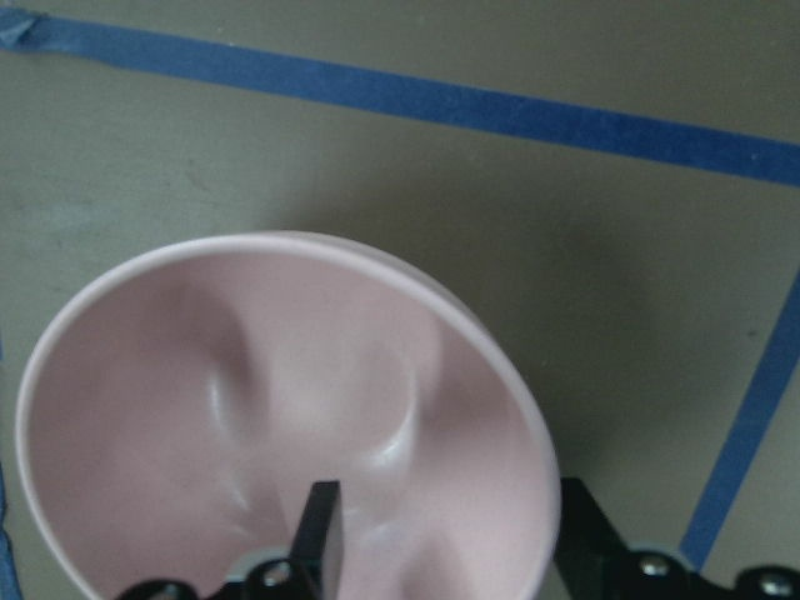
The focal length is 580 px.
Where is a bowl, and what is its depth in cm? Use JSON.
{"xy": [189, 376], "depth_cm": 16.9}
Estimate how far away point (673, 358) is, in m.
0.164
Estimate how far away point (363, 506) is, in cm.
17.8
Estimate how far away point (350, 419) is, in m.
0.177
